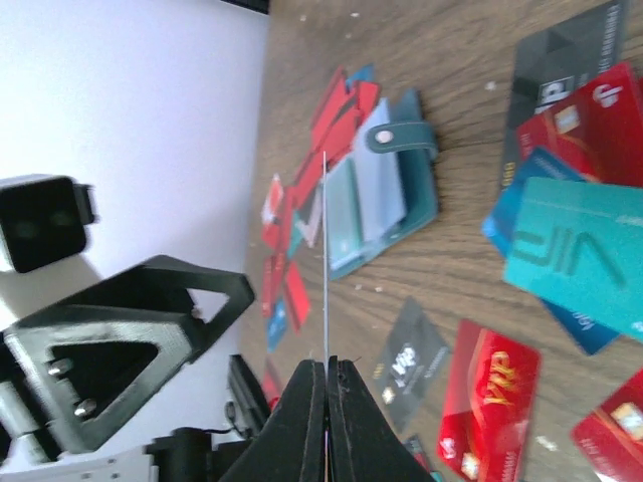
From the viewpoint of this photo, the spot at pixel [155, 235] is 29 inches away.
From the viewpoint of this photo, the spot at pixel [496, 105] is 9 inches away.
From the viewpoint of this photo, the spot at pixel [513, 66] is 8 inches away.
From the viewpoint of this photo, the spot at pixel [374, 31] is 14 inches away.
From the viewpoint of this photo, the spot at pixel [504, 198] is 8 inches away.
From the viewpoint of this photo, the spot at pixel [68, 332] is 6 inches away.
